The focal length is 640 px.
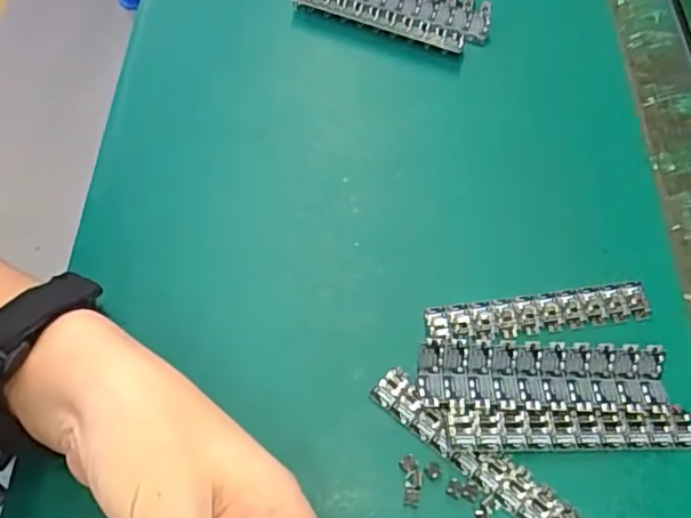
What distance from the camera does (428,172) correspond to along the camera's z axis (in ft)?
1.156

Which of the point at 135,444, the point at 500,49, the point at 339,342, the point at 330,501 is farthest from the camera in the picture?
the point at 500,49

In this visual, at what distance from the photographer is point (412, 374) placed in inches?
11.36

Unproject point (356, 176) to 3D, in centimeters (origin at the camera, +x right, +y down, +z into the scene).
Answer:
(0.6, -4.5, 34.6)

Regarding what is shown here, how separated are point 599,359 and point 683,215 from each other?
110mm

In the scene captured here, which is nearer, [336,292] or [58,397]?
[58,397]

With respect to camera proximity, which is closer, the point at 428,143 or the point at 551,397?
the point at 551,397

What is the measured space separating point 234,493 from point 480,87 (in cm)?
27.4

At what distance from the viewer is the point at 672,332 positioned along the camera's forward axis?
0.307 metres

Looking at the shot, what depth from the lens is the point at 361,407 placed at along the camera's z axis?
0.282 meters

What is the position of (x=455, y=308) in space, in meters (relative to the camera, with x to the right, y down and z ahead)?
(0.052, 0.024, 0.306)

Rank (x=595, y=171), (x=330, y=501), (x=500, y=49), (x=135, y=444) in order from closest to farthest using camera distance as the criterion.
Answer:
(x=135, y=444), (x=330, y=501), (x=595, y=171), (x=500, y=49)

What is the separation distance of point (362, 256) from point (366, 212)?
0.027 meters

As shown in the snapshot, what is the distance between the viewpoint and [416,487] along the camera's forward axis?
266 mm

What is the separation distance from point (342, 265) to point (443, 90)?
13.3 centimetres

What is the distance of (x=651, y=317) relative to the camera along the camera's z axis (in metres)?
0.309

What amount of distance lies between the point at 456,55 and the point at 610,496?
260 millimetres

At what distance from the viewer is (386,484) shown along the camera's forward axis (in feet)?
0.876

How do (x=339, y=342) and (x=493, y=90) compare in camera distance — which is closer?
(x=339, y=342)

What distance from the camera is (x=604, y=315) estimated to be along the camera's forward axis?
1.013 ft

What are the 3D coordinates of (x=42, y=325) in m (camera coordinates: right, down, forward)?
(-0.111, 0.025, 0.235)

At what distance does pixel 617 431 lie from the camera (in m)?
0.278

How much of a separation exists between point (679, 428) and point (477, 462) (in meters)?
0.092
